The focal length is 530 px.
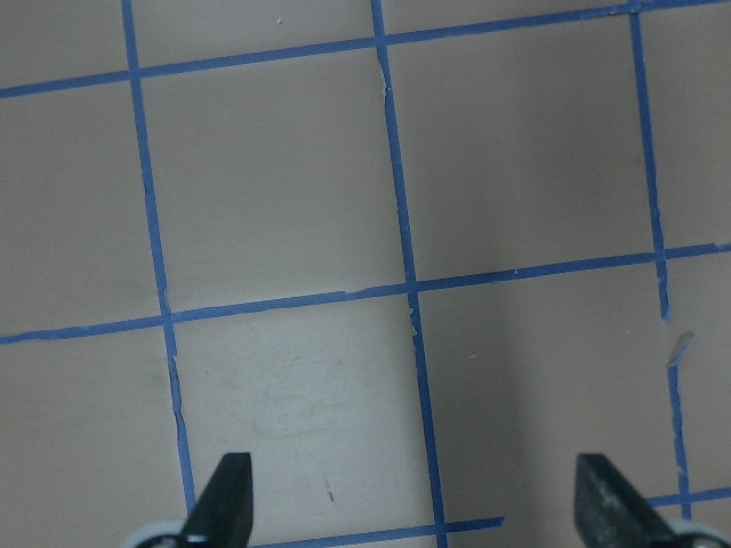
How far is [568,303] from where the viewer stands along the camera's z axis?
515mm

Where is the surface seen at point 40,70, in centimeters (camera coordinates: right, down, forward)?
(-32.1, -19.8, 51.2)

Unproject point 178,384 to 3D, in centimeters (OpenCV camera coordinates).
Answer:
(-18.9, 11.0, 52.1)

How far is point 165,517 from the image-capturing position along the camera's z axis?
52.6cm

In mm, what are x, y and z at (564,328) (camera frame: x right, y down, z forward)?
(189, 54, 515)

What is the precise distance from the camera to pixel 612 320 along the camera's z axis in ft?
1.689

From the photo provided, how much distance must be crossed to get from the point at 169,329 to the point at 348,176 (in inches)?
9.11

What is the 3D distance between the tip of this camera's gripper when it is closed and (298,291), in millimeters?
368

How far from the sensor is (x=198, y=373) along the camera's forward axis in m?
0.521

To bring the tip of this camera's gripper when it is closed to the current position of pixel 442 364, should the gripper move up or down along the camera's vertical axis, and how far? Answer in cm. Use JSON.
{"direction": "down", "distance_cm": 3.2}

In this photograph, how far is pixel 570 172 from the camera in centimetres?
51.1

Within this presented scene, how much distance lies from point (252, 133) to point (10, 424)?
377mm

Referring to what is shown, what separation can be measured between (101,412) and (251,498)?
0.448 meters

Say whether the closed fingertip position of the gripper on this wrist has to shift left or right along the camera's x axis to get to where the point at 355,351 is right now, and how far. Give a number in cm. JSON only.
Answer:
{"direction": "left", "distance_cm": 2.6}

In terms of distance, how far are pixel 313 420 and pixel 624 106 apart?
0.429 meters

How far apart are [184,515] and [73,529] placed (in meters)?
0.113

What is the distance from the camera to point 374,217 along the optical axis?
0.514 meters

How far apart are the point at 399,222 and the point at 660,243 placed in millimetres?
255

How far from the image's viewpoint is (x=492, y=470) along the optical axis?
20.49 inches

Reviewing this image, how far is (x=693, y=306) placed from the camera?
514 millimetres

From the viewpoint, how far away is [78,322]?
0.520 m

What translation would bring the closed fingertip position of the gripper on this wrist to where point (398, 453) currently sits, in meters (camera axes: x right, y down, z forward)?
(0.015, 0.120, 0.361)
